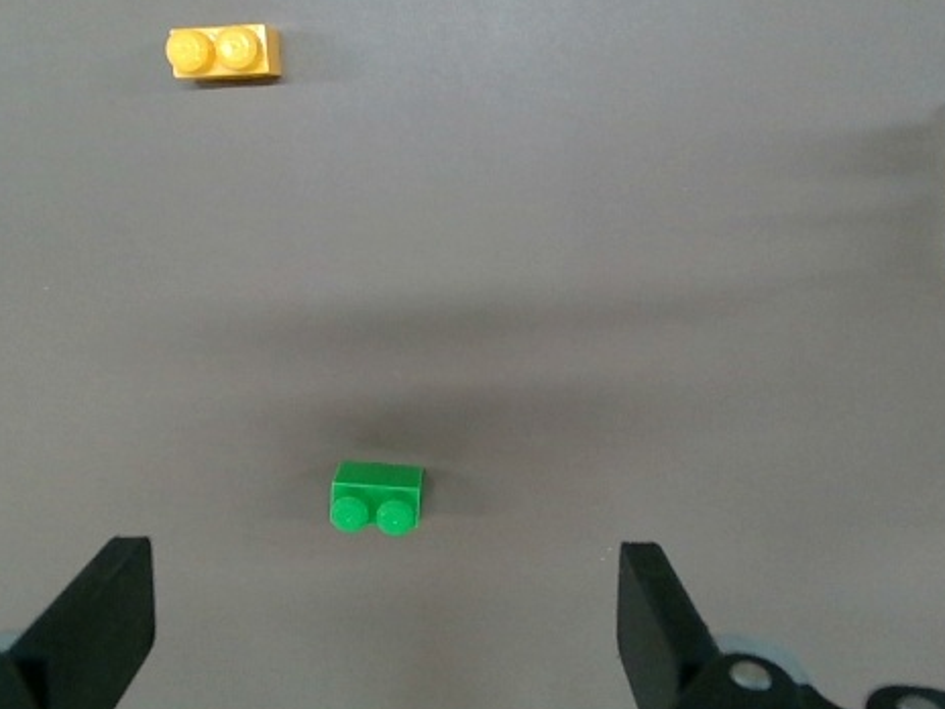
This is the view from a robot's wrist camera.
| the yellow block major axis length | 69 millimetres |
| width (the yellow block) | 33 millimetres |
| the yellow block observed depth | 496 millimetres |
| the green brick breadth | 42 millimetres |
| distance from camera to the green brick | 554 millimetres |
| the green brick span | 63 millimetres |
